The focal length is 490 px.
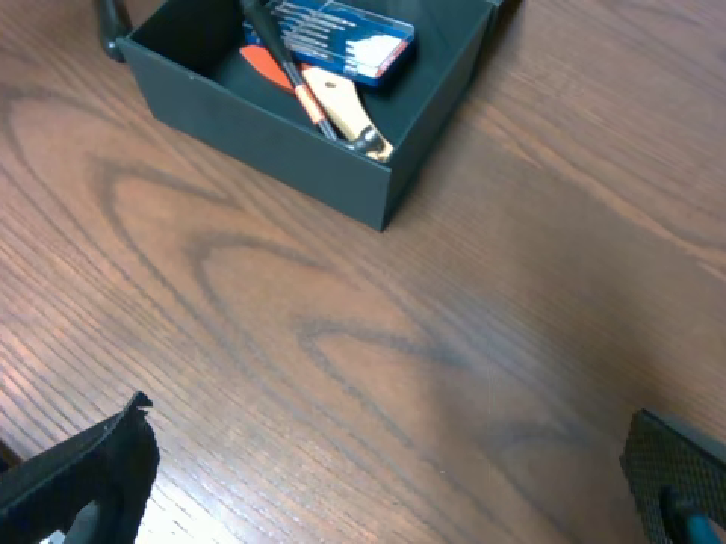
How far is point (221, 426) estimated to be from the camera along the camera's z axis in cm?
30.2

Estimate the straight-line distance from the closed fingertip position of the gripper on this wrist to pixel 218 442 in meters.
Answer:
0.232

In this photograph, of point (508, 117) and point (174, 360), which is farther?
point (508, 117)

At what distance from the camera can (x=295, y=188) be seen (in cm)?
37.2

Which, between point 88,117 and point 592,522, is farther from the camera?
point 88,117

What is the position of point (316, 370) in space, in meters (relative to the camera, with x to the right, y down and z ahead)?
(-0.029, 0.064, 0.319)

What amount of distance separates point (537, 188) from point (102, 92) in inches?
14.12

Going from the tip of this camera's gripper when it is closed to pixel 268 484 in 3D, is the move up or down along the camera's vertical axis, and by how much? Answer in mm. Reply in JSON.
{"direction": "down", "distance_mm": 90}

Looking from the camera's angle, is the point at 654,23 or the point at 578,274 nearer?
the point at 578,274

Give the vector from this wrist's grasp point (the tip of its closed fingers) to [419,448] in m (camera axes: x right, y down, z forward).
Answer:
(0.031, 0.075, 0.208)

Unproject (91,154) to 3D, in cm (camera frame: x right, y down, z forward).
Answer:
(-20.3, -8.8, 37.5)

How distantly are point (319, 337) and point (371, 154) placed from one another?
137mm

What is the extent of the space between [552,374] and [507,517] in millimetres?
97

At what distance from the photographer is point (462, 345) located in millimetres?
333

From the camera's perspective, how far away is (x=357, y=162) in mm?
300

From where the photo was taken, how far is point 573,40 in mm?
469

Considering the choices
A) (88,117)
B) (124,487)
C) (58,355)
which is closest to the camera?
(124,487)

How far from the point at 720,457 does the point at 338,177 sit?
0.280 metres

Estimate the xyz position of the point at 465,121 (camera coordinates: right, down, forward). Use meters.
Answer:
(0.088, -0.129, 0.415)

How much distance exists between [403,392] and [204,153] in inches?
9.20

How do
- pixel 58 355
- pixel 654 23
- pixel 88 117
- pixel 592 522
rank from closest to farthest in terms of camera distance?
pixel 592 522 → pixel 58 355 → pixel 88 117 → pixel 654 23

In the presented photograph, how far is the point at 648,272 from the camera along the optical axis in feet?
1.200

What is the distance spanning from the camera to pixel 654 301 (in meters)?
0.355

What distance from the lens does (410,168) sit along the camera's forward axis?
36.5cm

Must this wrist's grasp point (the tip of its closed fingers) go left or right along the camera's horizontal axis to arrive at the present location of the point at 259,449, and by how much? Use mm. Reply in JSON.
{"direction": "left", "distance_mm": 66}

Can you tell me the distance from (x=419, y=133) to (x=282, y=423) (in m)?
0.212

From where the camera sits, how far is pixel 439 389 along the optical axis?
0.319m
